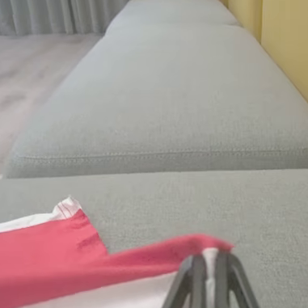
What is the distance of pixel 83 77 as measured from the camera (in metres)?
0.962

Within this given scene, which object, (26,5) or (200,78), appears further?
(26,5)

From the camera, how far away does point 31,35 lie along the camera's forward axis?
3798mm

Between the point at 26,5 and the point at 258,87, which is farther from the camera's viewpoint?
the point at 26,5

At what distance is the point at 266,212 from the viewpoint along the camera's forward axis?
375 mm

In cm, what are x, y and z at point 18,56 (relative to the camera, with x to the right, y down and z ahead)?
(-91.7, -64.7, 305.9)

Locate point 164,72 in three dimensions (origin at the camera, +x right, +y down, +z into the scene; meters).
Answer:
(0.026, -0.172, 0.915)

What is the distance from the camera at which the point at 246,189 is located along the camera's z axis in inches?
16.73

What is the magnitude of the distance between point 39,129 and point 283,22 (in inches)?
30.95

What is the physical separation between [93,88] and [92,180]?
42.2cm

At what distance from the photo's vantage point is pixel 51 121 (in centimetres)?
73.4

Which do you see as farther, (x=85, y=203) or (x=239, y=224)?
(x=85, y=203)

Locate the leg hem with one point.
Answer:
(192, 243)

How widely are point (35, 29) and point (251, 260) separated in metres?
3.892

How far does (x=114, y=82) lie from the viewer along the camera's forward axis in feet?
2.853

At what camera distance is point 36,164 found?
0.649 meters

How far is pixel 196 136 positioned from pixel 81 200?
0.898 feet

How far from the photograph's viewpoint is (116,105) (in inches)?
29.46
